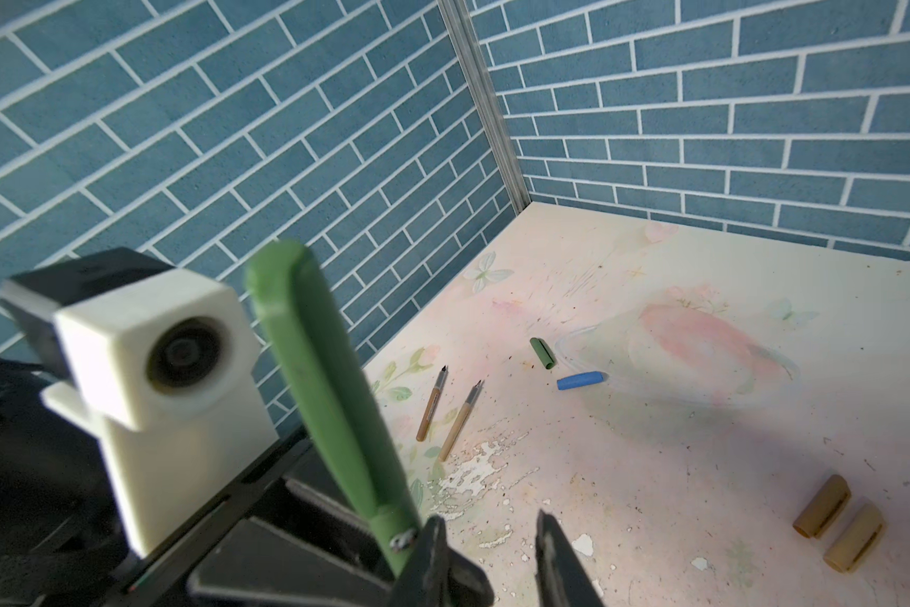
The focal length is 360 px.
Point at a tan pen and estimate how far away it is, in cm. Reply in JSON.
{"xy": [461, 421], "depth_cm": 50.8}
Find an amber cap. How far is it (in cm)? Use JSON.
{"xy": [822, 506], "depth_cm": 29.8}
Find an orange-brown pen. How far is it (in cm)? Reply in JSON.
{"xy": [433, 404], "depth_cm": 54.7}
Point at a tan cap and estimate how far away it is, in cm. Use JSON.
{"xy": [853, 538], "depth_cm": 27.9}
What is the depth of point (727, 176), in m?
0.490
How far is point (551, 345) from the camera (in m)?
0.532
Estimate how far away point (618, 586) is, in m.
0.326
